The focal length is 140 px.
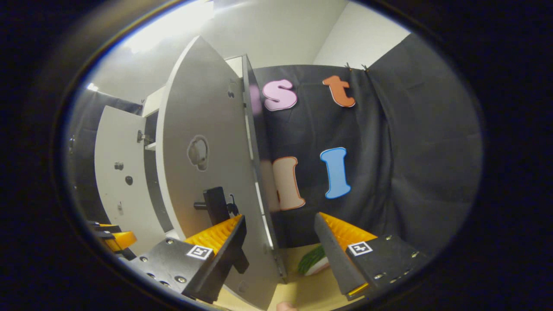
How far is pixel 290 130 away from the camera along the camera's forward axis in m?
0.70

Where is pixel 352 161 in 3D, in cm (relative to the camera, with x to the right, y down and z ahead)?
(42.5, 2.1, 70.2)

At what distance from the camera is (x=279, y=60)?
5.729 ft

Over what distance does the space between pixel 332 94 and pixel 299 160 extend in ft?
1.66

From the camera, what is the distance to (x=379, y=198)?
688mm

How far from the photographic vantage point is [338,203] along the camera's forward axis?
2.281ft

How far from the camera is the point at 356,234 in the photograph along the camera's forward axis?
0.286 feet

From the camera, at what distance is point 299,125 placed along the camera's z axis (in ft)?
2.31

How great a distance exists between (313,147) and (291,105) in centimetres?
29.3

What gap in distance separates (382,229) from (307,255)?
671 mm

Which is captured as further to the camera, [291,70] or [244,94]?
[291,70]

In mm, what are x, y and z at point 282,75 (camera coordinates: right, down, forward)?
(33, -595, 730)

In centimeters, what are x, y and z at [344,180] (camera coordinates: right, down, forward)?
(37.5, 14.0, 69.9)

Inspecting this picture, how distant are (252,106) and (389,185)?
3.121 ft

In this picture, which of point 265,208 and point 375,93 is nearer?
point 265,208

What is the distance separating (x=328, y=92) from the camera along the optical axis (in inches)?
28.19

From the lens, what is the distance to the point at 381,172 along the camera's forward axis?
0.69 m

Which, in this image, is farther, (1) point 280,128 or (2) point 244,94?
(1) point 280,128

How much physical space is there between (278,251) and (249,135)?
38.6 cm

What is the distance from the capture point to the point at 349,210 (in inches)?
27.27

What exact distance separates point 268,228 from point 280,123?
0.57 m
